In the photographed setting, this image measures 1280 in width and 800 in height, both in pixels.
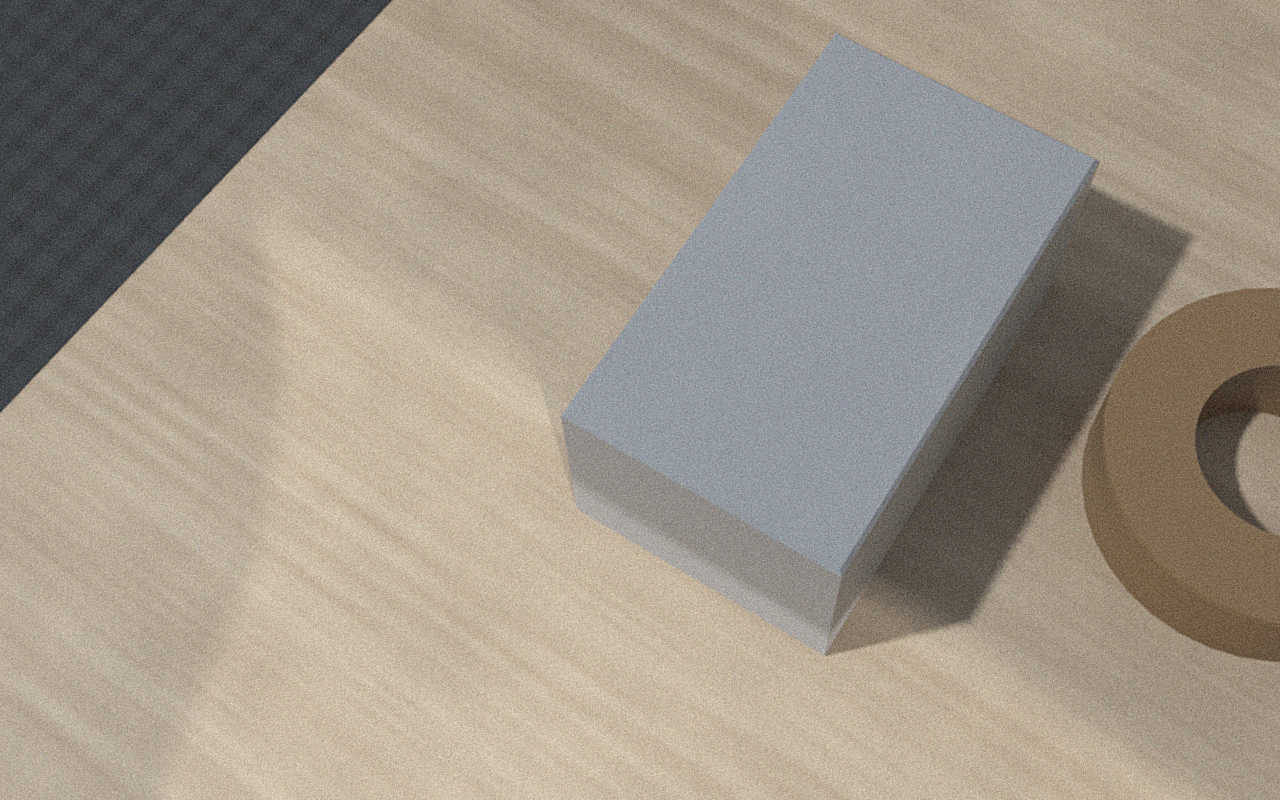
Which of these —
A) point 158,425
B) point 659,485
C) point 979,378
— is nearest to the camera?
point 659,485

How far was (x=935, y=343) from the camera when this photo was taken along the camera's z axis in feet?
0.91

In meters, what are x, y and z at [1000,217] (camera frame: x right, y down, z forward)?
(0.060, -0.030, 0.287)

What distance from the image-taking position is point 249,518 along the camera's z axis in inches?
12.32

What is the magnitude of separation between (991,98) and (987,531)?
9.3cm

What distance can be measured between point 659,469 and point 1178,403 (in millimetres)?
94

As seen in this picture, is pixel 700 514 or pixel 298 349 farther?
pixel 298 349

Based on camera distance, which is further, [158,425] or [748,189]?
[158,425]

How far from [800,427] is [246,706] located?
4.26 inches

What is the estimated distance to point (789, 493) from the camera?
0.876 ft

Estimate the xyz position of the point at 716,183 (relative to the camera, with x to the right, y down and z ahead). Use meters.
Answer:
(0.015, -0.043, 0.340)

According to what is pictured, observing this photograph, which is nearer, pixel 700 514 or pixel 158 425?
pixel 700 514

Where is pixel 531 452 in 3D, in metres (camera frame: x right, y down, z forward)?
(-0.020, 0.010, 0.317)

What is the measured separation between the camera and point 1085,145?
341mm

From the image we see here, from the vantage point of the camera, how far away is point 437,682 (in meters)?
0.30

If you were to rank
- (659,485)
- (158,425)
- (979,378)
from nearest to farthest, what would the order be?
(659,485)
(979,378)
(158,425)

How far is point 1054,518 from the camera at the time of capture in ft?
1.01

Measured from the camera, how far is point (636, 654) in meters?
0.30

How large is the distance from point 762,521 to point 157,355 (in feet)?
0.42

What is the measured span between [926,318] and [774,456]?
1.37 inches

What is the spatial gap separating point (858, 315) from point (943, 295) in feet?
0.05

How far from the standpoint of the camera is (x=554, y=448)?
12.48 inches

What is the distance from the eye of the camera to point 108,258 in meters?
1.26
